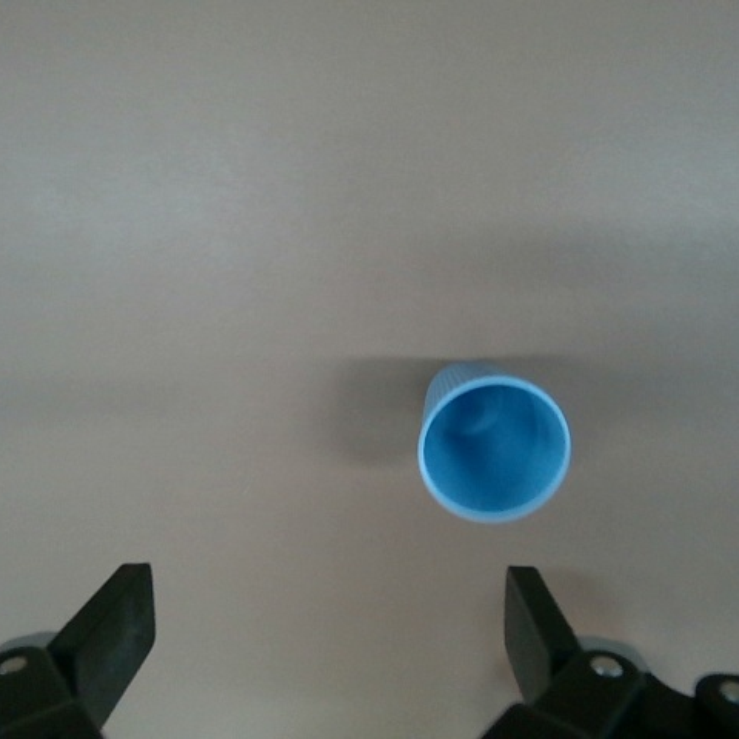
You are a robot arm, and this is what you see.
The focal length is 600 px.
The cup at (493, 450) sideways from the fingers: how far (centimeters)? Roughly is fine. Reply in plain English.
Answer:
The left/right gap between the gripper fingers and the cup at (493, 450) measures 9 centimeters to the right.
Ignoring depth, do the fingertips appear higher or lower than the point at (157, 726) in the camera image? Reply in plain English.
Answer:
In the camera image, the fingertips appear higher than the point at (157, 726).
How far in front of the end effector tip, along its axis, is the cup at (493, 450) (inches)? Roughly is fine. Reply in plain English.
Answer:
Counting only the direction the gripper points, the cup at (493, 450) is ahead of the jaw tips by 9 inches.
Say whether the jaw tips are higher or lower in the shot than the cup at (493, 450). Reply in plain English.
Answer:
In the shot, the jaw tips appear lower than the cup at (493, 450).
